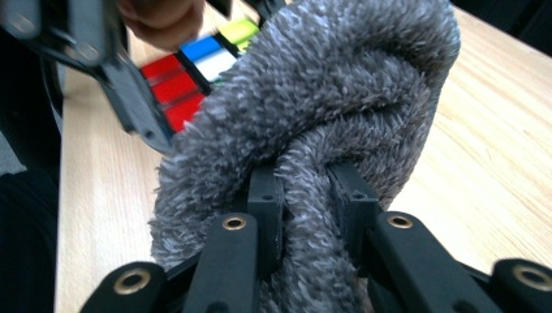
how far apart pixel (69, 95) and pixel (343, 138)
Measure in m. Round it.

Around 0.29 m, point to point.

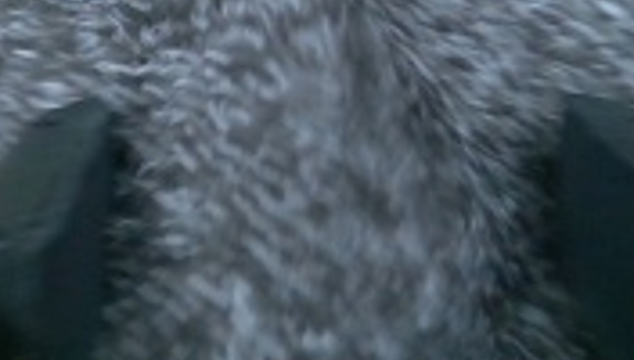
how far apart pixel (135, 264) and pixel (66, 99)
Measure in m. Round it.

Around 0.03 m, point to point.

